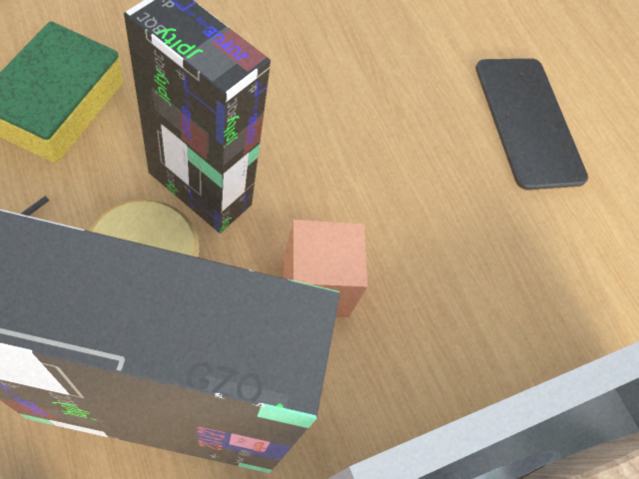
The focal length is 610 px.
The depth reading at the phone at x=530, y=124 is 61.6 centimetres.
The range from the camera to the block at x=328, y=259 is 44.5 centimetres.
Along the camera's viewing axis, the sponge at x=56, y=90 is 50.4 centimetres out.
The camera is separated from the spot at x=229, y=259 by 50.5 centimetres.
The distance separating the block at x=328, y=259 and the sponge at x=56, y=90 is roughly 26.9 centimetres.
